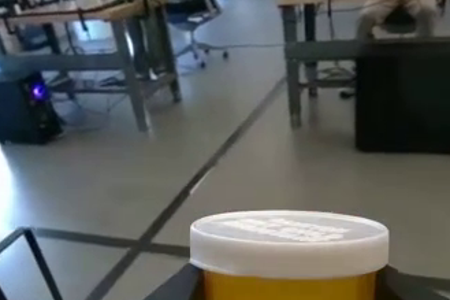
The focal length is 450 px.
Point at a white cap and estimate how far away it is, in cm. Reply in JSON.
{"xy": [263, 243], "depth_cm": 8.6}
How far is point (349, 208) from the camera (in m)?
2.06
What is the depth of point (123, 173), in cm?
266.2
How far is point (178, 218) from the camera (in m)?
2.17
